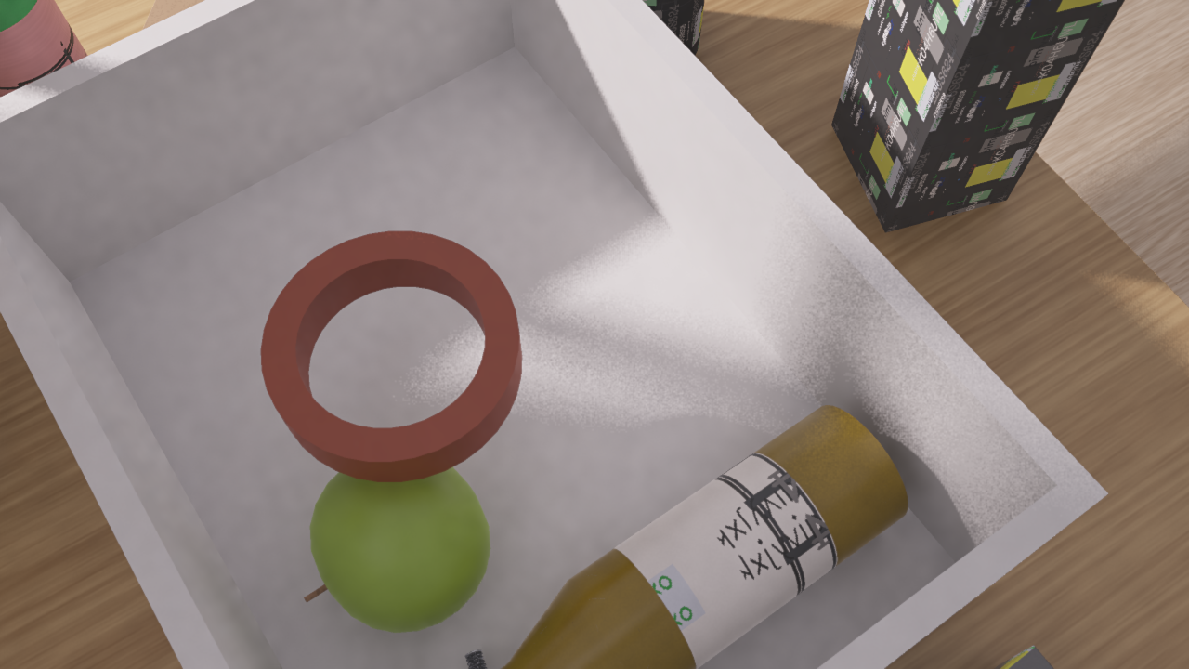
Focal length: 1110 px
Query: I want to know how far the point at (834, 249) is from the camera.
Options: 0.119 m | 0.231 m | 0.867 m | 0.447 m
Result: 0.447 m
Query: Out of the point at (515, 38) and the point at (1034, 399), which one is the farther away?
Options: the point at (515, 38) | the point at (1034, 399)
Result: the point at (515, 38)
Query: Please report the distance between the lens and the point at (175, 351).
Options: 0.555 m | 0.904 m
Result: 0.555 m
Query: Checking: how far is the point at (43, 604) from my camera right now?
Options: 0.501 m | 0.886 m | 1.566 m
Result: 0.501 m
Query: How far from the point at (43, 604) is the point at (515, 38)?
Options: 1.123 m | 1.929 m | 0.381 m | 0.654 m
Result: 0.381 m
